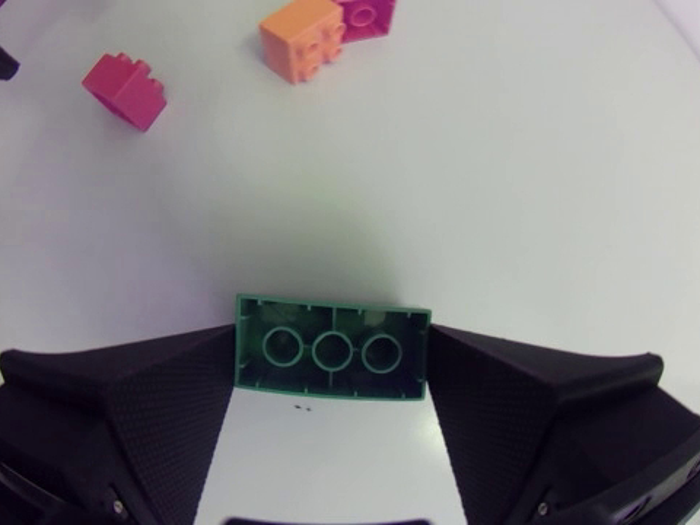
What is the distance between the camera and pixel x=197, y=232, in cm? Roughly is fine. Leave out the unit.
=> 13
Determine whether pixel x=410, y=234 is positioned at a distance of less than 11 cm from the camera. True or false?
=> false
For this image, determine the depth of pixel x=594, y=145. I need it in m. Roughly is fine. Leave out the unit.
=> 0.15
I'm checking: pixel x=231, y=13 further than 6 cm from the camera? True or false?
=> true
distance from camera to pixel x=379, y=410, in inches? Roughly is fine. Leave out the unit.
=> 5
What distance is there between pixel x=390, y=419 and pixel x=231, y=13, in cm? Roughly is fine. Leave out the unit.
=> 22
